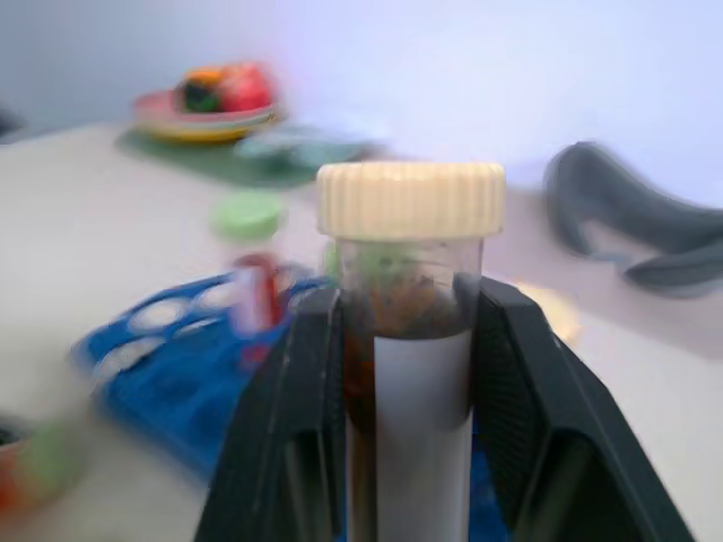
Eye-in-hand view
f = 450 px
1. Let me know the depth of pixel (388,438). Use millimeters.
79 mm.
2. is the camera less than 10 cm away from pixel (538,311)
Yes.
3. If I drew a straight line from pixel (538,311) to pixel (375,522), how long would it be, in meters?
0.051 m.
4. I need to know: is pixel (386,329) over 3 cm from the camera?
Yes.
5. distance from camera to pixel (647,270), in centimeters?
36.1 cm.
